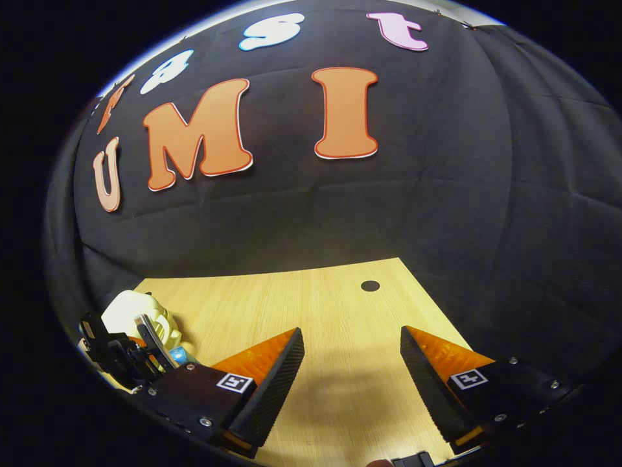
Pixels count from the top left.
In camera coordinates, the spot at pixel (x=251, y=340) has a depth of 42.3 cm.
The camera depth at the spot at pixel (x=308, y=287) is 60.7 cm.
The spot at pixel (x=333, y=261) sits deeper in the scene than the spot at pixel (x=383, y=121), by 22.1 cm.
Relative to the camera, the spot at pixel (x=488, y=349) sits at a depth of 55.2 cm.
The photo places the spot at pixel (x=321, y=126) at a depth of 47.7 cm.
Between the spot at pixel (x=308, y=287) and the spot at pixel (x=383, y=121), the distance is 58.0 cm.
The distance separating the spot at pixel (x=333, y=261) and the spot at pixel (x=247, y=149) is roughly 47.3 cm.
